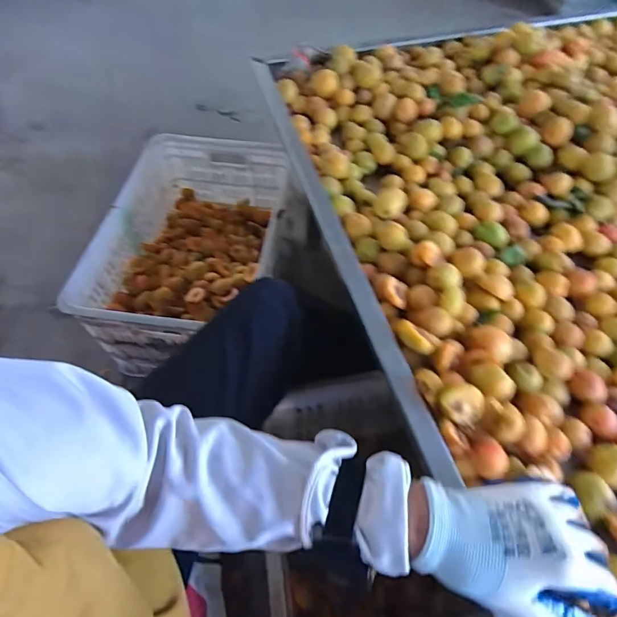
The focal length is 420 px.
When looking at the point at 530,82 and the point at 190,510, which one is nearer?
the point at 190,510

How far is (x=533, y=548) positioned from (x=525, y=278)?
0.38 m

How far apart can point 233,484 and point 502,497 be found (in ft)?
0.68

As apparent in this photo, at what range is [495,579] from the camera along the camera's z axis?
28.3 cm

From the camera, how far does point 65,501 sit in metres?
0.26

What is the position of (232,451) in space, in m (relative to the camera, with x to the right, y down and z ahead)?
(-0.060, 0.113, 0.329)

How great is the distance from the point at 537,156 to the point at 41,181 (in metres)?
1.36

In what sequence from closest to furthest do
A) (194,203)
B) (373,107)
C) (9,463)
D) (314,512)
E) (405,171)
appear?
(9,463), (314,512), (405,171), (373,107), (194,203)

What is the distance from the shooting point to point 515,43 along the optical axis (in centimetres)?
80.1

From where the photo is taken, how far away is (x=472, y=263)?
0.56 m

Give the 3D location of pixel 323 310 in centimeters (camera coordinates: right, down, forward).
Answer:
(2.4, 0.3, 67.3)

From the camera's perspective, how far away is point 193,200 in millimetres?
1111

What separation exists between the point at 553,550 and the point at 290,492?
0.18 metres

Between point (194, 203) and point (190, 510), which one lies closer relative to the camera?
point (190, 510)

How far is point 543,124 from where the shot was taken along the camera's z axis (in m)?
0.74

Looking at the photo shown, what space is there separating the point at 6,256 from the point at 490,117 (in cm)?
126.4

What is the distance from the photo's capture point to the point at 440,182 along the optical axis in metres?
0.68

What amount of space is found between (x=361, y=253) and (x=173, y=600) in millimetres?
454

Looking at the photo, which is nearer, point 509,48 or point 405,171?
point 405,171

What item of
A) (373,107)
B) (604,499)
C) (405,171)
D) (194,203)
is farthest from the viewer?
(194,203)

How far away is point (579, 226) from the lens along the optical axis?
0.63 metres

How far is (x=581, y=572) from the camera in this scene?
0.28m

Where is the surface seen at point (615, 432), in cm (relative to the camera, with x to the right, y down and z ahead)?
(33.4, 13.5, 45.4)
